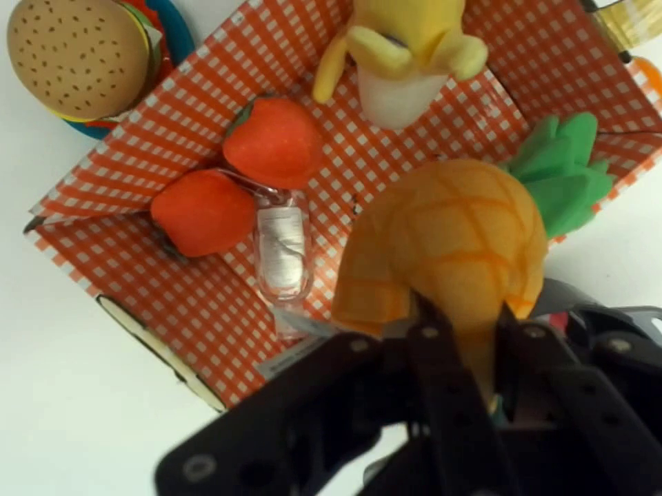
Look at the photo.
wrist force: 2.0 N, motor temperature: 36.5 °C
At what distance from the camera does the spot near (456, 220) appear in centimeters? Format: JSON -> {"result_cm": 15.4}
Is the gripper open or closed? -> The gripper is closed around a soft orange toy with a green top.
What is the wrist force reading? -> The wrist force reading is 2.0 N.
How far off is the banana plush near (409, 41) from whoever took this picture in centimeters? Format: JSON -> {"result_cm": 23.7}
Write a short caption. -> Robot gripper handling toy food over a checkered box
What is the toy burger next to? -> The red and white checkered box
